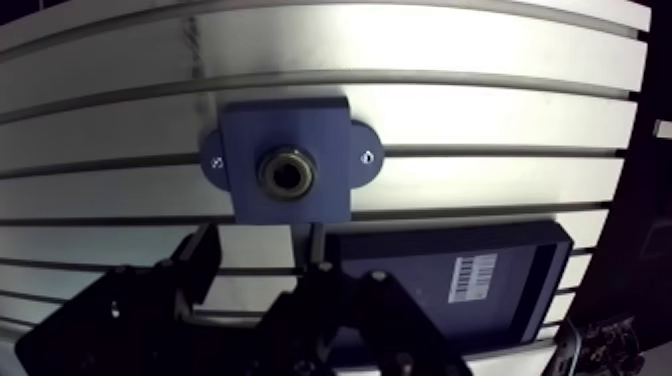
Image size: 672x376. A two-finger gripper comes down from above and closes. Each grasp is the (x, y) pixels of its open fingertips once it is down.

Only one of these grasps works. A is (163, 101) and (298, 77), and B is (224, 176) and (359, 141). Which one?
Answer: B

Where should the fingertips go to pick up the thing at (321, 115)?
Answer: [[220, 161], [361, 155]]

